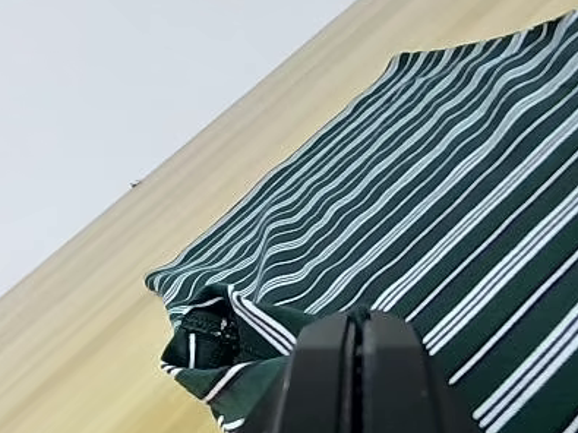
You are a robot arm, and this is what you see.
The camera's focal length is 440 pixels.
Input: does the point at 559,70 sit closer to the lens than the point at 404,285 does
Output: no
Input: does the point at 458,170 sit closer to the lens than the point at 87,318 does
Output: yes
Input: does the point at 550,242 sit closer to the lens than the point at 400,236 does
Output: yes
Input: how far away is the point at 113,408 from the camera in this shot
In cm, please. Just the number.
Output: 26.6
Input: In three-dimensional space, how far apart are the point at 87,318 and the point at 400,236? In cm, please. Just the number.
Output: 33.5
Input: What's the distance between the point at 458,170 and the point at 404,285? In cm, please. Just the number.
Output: 8.1
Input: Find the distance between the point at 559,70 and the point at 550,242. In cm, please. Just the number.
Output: 14.1
